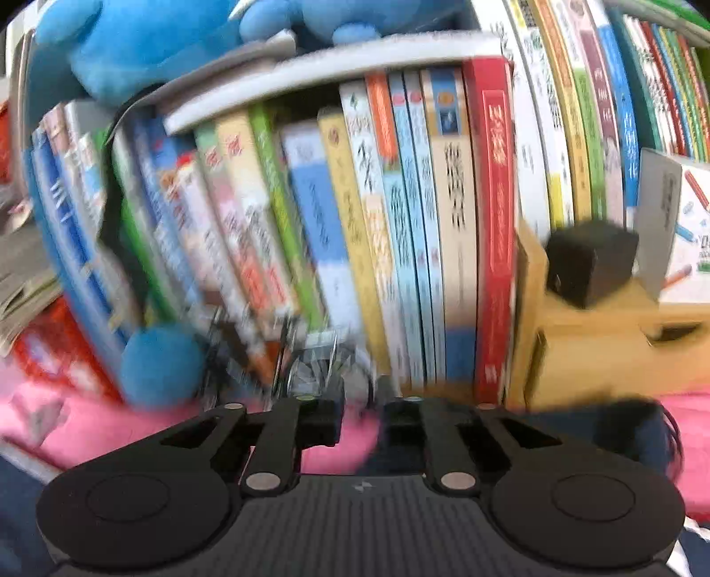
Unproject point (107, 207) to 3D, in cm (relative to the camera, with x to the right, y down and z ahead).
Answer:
(-18.0, -7.0, 17.8)

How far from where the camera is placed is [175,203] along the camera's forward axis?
0.190 meters

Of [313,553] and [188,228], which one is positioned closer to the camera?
[313,553]

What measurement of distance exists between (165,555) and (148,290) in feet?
0.754

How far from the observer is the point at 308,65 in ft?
0.430

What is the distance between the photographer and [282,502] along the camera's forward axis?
1.99 inches

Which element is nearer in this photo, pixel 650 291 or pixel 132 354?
pixel 650 291

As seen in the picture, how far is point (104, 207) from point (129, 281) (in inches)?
2.31

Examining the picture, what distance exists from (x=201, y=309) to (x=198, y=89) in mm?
151

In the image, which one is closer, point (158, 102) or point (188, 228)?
point (158, 102)

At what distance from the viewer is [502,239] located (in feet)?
0.480

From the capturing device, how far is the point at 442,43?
0.109 meters

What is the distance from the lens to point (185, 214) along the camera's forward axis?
0.194m

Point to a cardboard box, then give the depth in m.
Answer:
(599, 342), 0.149 m

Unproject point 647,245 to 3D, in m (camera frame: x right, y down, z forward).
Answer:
(0.165, -0.036, 0.140)

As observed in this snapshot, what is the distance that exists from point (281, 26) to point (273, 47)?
0.019m

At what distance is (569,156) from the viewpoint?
16.1cm

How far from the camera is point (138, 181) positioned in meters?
0.180
